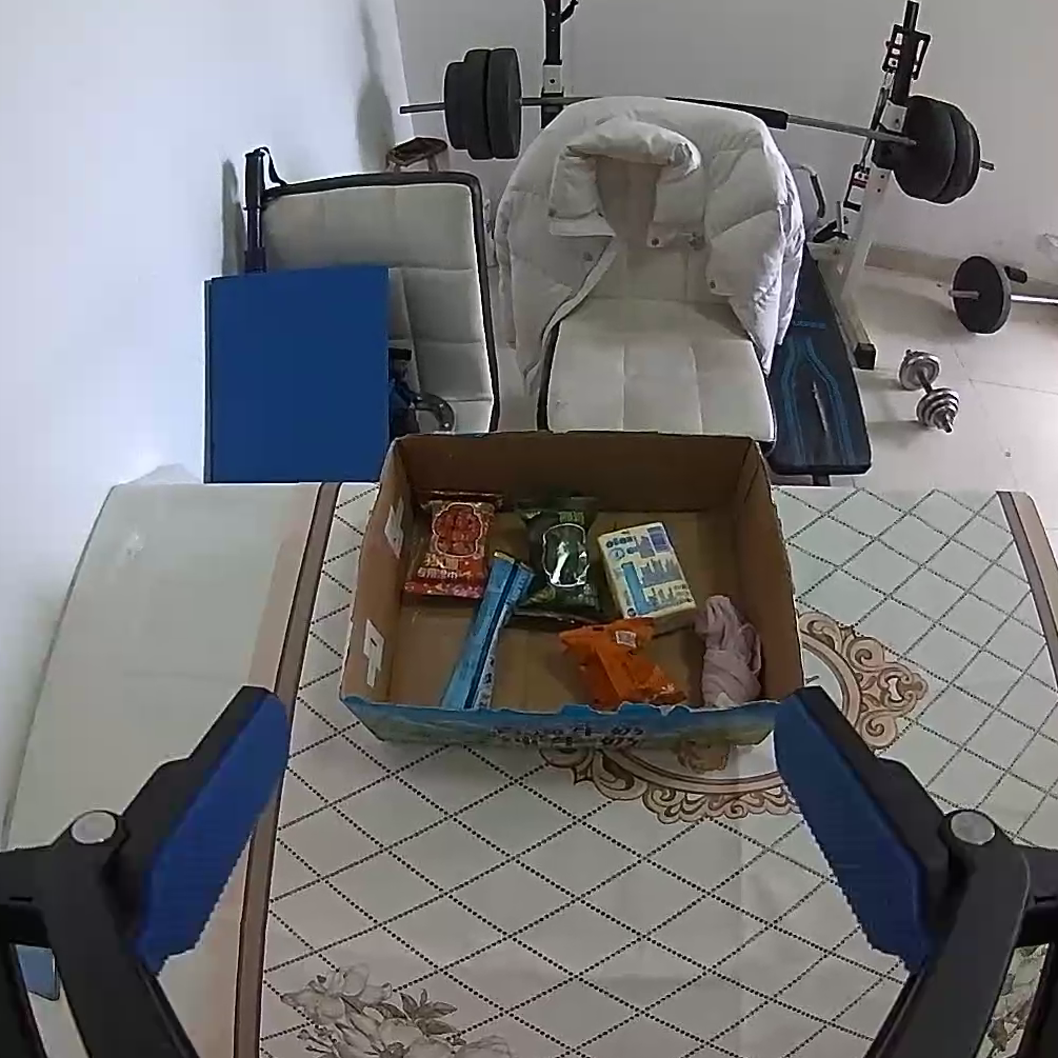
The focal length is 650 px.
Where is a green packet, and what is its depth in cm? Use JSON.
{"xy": [561, 531], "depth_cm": 57.4}
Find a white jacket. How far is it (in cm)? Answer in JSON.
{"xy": [724, 179], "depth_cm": 104.0}
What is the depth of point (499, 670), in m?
0.544
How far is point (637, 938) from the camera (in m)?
0.414
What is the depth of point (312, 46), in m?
1.063
